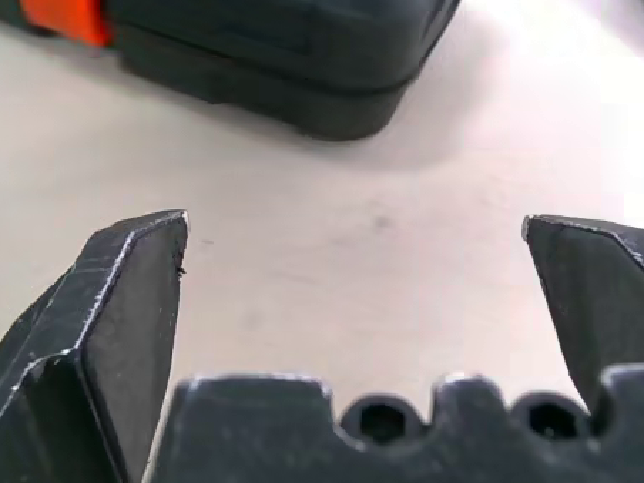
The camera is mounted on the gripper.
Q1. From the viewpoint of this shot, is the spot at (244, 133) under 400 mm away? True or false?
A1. True

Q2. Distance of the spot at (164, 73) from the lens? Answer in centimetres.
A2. 18.8

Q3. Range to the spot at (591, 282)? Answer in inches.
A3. 3.3

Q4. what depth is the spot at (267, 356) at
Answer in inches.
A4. 5.6

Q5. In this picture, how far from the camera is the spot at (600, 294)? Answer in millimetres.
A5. 80

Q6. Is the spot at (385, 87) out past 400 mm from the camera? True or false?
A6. False

